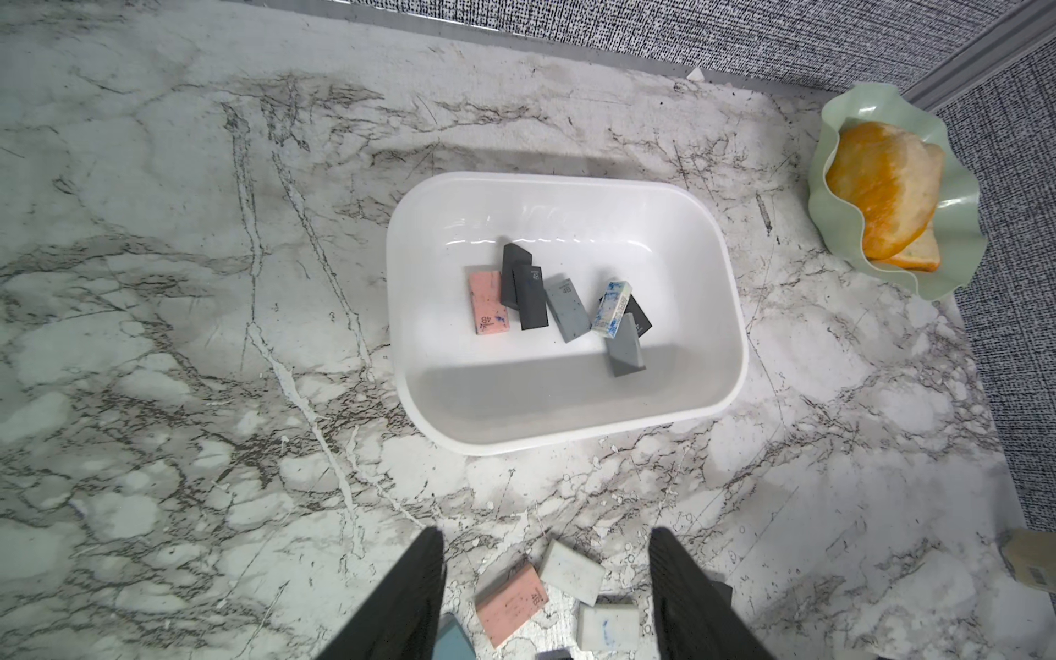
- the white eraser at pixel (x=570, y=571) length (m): 0.045
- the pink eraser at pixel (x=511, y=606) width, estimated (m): 0.026
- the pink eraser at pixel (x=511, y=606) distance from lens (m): 0.238
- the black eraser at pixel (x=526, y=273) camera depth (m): 0.269
